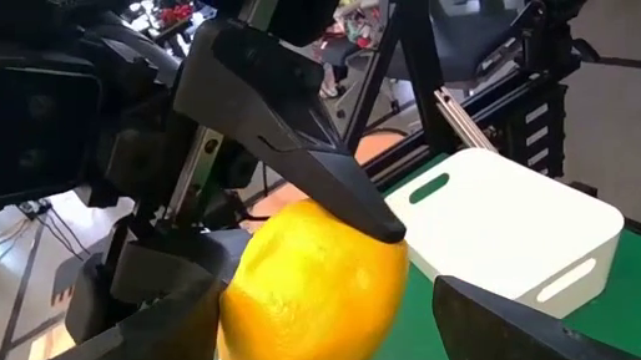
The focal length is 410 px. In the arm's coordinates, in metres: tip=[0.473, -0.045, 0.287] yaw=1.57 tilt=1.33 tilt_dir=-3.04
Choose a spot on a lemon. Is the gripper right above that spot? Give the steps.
Lemon: at (312, 305)
Going straight down, the gripper lands at: (333, 299)
Error right in the image ≈ -0.003 m
Error up in the image ≈ -0.008 m
Image right, in the arm's axes = (cos(yaw), sin(yaw)) = (cos(1.57), sin(1.57)) = (0.001, 1.000)
Image up, in the arm's axes = (-sin(yaw), cos(yaw)) = (-1.000, 0.001)
Move = error right × image right + error up × image up = -0.003 × (0.001, 1.000) + (-0.008) × (-1.000, 0.001) = (0.008, -0.003) m
Target = tip + move = (0.473, -0.045) + (0.008, -0.003) = (0.481, -0.048) m
Distance to move = √(0.008² + (-0.003)²) = 0.009 m
Lined up (within 0.02 m)? 0.009 < 0.02, so yes
